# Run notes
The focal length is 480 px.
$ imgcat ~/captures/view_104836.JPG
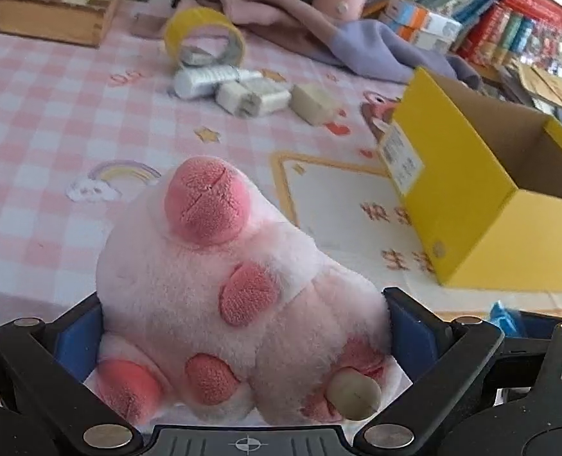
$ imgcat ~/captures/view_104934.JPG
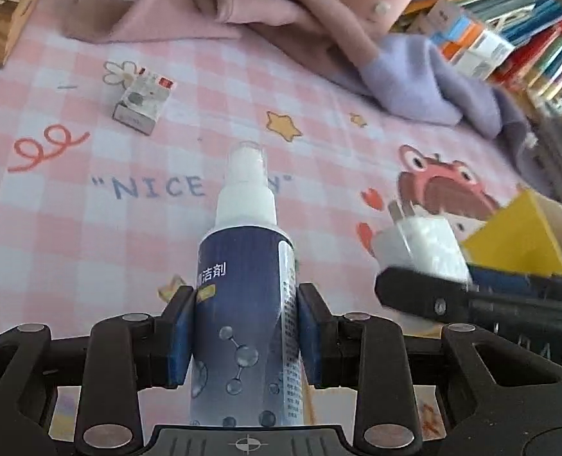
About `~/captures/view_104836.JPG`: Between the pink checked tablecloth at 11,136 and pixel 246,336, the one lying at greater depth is the pink checked tablecloth at 11,136.
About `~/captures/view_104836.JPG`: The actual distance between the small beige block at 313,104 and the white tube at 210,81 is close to 12.3 centimetres.
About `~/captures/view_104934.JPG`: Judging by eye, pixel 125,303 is 24.4 centimetres from the camera.
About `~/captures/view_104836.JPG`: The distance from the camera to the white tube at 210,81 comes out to 50.1 centimetres.
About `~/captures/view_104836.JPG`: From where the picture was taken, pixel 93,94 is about 45.4 centimetres away.
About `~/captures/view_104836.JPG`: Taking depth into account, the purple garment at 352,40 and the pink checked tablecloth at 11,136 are 51.4 centimetres apart.
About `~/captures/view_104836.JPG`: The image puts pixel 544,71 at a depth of 82.5 centimetres.
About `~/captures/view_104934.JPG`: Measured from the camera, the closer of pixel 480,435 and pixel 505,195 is pixel 480,435.
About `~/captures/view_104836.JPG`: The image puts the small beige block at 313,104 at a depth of 54.4 centimetres.
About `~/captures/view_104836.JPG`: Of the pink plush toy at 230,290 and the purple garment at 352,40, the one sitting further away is the purple garment.
